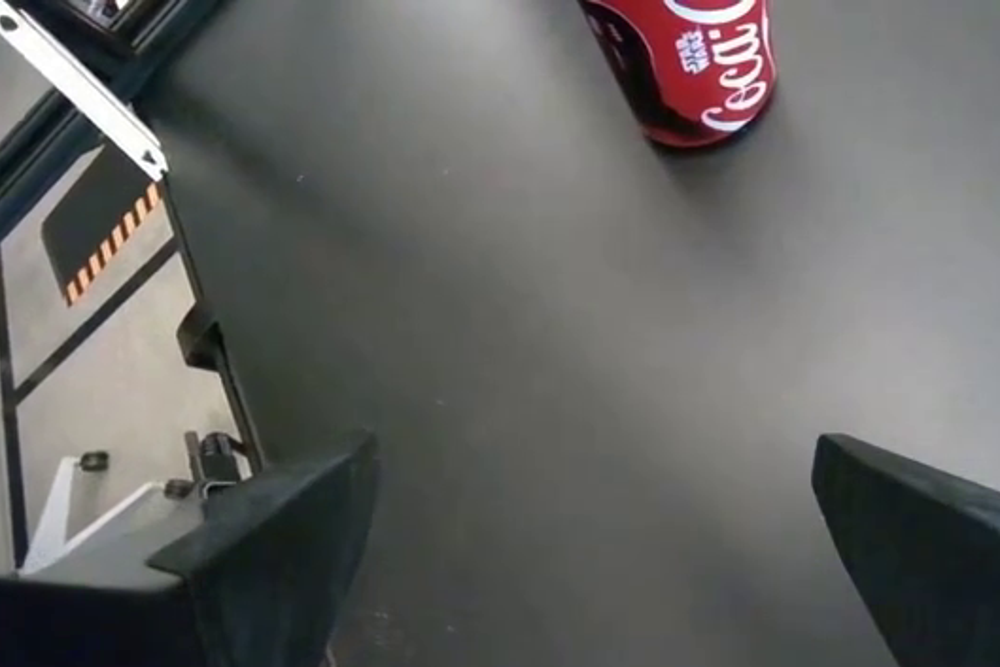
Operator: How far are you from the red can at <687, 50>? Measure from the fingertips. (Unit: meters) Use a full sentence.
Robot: Measured from the fingertips, the red can at <687, 50> is 0.175 m away.
